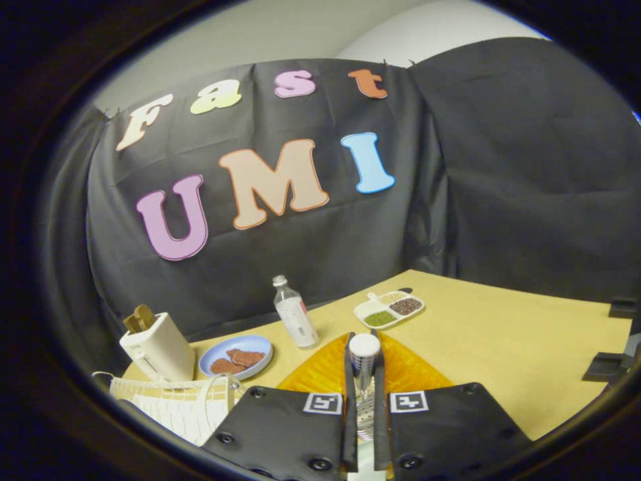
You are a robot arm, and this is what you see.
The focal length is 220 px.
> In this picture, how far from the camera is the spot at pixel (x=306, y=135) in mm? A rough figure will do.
815
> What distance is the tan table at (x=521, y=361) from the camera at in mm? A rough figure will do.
177
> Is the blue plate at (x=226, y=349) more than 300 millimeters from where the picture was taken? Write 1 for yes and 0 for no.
1
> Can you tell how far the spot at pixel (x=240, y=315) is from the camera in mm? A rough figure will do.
809
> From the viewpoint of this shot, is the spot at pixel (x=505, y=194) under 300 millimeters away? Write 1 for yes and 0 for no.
0
